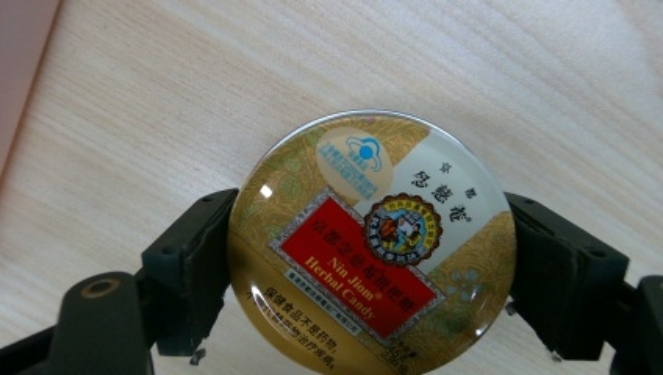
- What's the distance from my viewpoint to the round gold herbal-candy tin near (372,241)? I need it in cm. Number only.
= 7.1
- Which is further off, pixel (147,264) or pixel (354,58)?
= pixel (354,58)
- I want to know how far pixel (443,210) is from the camera. I need it in cm. Number only.
= 7.0
- Depth estimate for pixel (479,335), please. I need it in cm. Number only.
= 7.6
- What's the distance between pixel (443,210) and pixel (308,230)? I need it in cm. Number only.
= 2.8
- Give me the range from the camera to pixel (308,230). I need it in cm. Number only.
= 7.2
